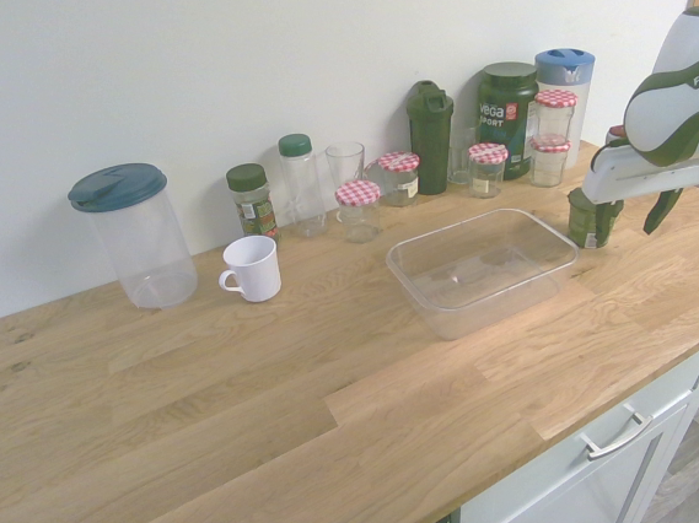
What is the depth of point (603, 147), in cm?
64.7
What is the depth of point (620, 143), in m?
0.65
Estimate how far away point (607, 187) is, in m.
0.68
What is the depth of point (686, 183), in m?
0.71
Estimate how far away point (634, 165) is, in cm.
65.9
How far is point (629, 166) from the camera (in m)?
0.66
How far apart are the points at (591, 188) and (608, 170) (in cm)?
3.7
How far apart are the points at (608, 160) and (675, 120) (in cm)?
17.1
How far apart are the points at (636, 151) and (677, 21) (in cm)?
17.0
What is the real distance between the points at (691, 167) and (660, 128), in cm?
24.4
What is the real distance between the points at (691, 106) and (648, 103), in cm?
4.8
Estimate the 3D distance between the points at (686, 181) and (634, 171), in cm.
9.8
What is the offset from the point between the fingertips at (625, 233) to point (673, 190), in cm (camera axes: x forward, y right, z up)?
-6.3, 4.2, 6.1
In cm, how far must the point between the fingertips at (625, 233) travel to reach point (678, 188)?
10.4
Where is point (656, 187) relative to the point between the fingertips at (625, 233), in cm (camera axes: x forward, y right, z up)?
-8.8, 0.2, 6.3
